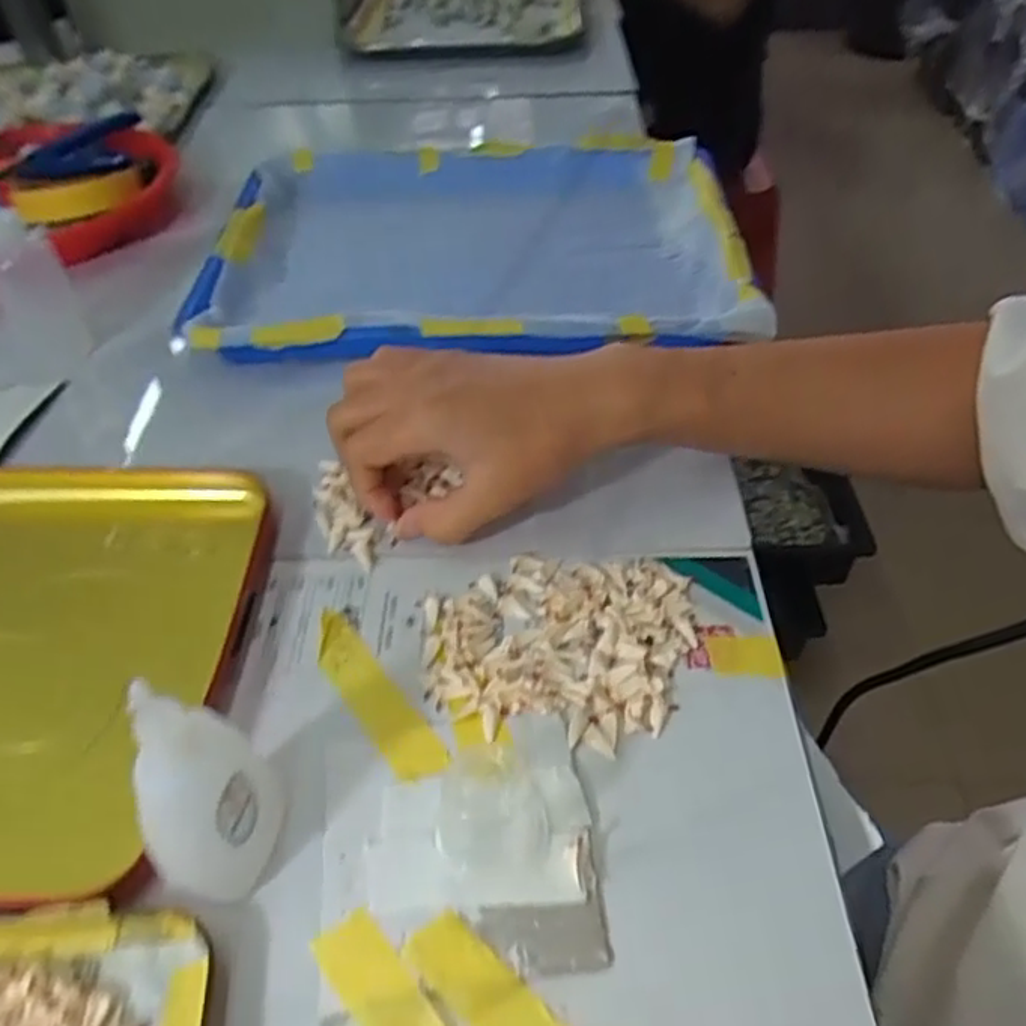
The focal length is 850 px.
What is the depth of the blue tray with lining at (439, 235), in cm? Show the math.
Edge pixels: (175, 333), (771, 303)
Real size ≈ 38.1 cm
Size in pixels = √((771 - 175)² + (333 - 303)²) = 597 px
Distance = focal length · real size / size in pixels = 850 · 38.1 / 597 = 54.2 cm
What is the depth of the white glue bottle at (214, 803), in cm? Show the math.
Edge pixels: (134, 679), (246, 897)
Real size ≈ 7.5 cm
Size in pixels = √((246 - 134)² + (897 - 679)²) = 245 px
Distance = focal length · real size / size in pixels = 850 · 7.5 / 245 = 26.0 cm
